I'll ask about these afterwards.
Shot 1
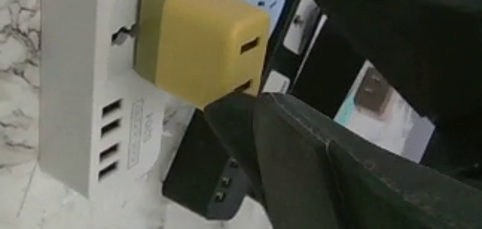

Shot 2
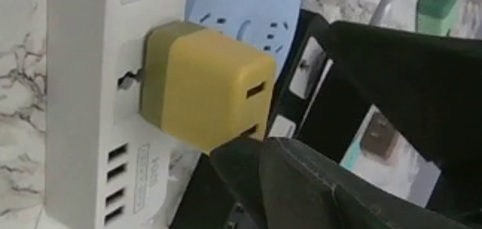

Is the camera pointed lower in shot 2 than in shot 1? No
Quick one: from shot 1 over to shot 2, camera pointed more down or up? Up
